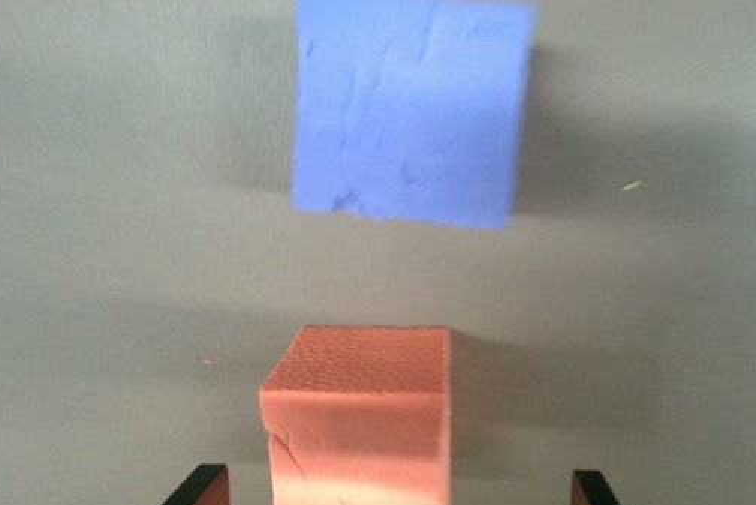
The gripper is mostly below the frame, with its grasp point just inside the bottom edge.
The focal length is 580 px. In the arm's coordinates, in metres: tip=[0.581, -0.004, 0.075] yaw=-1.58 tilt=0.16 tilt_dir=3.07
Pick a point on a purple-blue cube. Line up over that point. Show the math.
Purple-blue cube: at (413, 80)
Spot straight below the gripper: (405, 459)
Error right in the image ≈ 0.006 m
Error up in the image ≈ 0.115 m
Image right, in the arm's axes = (cos(yaw), sin(yaw)) = (cos(-1.58), sin(-1.58)) = (-0.009, -1.000)
Image up, in the arm's axes = (-sin(yaw), cos(yaw)) = (1.000, -0.009)
Move = error right × image right + error up × image up = 0.006 × (-0.009, -1.000) + 0.115 × (1.000, -0.009) = (0.115, -0.007) m
New position = tip + move = (0.581, -0.004) + (0.115, -0.007) = (0.696, -0.011) m
Length of the move = √(0.115² + (-0.007)²) = 0.115 m
Lined up before the move (within 0.02 m)? 0.115 ≥ 0.02, so no
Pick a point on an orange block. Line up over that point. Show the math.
Orange block: at (354, 403)
Spot straight below the gripper: (405, 459)
Error right in the image ≈ -0.016 m
Error up in the image ≈ 0.019 m
Image right, in the arm's axes = (cos(yaw), sin(yaw)) = (cos(-1.58), sin(-1.58)) = (-0.009, -1.000)
Image up, in the arm's axes = (-sin(yaw), cos(yaw)) = (1.000, -0.009)
Move = error right × image right + error up × image up = -0.016 × (-0.009, -1.000) + 0.019 × (1.000, -0.009) = (0.019, 0.016) m
New position = tip + move = (0.581, -0.004) + (0.019, 0.016) = (0.600, 0.012) m
Length of the move = √(0.019² + 0.016²) = 0.025 m
Lined up before the move (within 0.02 m)? 0.025 ≥ 0.02, so no
